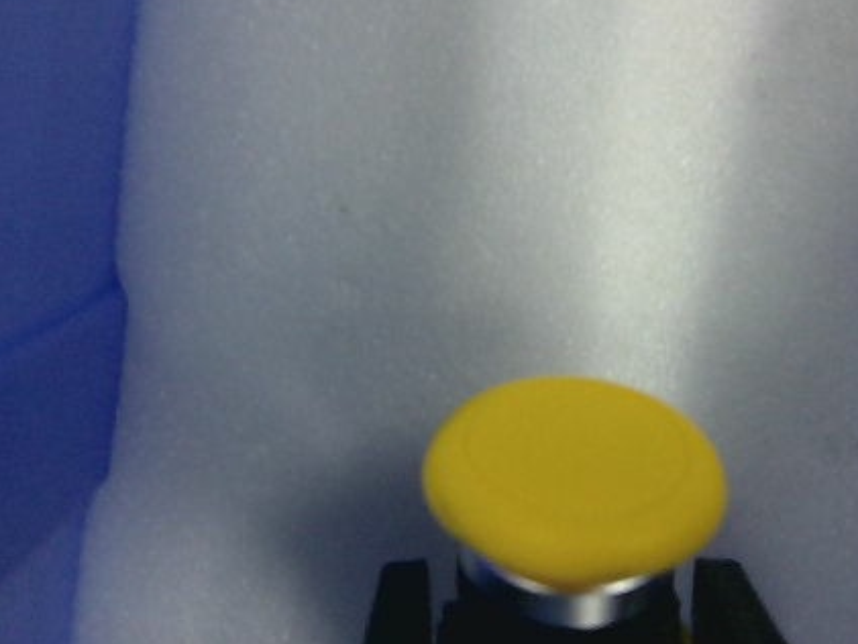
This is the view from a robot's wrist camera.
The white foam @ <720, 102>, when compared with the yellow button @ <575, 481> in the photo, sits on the right.
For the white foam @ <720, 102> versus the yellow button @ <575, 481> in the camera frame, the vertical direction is up.
